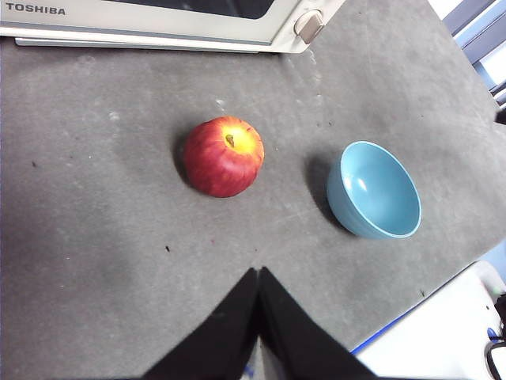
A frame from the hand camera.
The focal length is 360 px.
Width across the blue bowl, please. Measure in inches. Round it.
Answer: 5 inches
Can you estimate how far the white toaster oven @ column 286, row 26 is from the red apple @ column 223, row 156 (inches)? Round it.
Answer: 9 inches
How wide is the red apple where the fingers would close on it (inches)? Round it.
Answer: 3 inches
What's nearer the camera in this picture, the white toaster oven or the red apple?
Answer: the red apple
